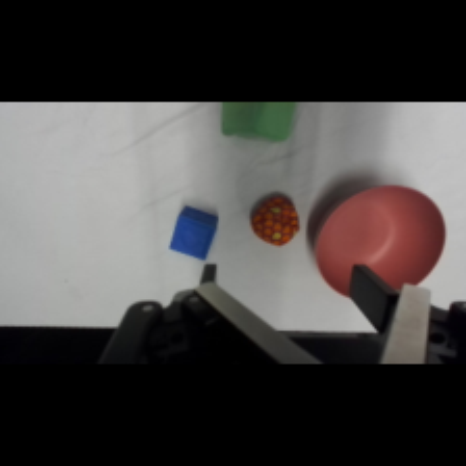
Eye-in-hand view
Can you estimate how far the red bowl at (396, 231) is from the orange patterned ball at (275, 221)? The distance is about 203 mm.
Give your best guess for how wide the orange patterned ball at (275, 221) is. 66 mm
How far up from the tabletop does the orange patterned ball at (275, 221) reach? Its top is 55 mm up.
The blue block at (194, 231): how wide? About 51 mm across.
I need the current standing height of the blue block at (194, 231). I'd say 52 mm.
